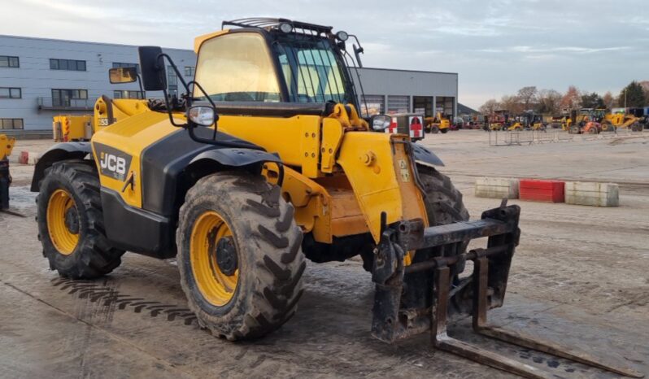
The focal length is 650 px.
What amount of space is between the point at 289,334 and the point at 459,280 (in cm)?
146

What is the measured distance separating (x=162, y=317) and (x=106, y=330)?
50 centimetres

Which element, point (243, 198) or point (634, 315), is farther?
point (634, 315)

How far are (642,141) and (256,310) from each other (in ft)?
125

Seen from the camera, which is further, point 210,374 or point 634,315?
point 634,315

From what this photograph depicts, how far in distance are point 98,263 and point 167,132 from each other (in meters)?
1.80

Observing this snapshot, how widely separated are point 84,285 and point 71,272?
24 centimetres

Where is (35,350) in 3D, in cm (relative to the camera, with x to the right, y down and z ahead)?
(-218, 122, 487)

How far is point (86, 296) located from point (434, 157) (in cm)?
364

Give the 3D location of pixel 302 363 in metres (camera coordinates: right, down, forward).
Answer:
(-0.15, 1.22, 4.53)

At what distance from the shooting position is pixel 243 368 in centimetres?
442

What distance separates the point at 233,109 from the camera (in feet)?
19.1

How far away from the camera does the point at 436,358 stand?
14.9ft

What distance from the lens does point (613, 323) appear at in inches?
211

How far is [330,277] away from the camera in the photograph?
7.07 m

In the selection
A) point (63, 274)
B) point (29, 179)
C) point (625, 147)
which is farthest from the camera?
point (625, 147)

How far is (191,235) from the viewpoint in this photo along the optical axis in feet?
16.8

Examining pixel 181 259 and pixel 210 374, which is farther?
pixel 181 259

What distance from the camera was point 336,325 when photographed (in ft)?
17.6

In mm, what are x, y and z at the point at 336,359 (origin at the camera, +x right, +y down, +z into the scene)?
(84, 1210, 4590)

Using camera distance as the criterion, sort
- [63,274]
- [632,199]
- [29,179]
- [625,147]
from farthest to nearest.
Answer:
[625,147]
[29,179]
[632,199]
[63,274]

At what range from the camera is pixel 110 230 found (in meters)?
6.12

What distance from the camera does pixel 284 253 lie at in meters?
4.49
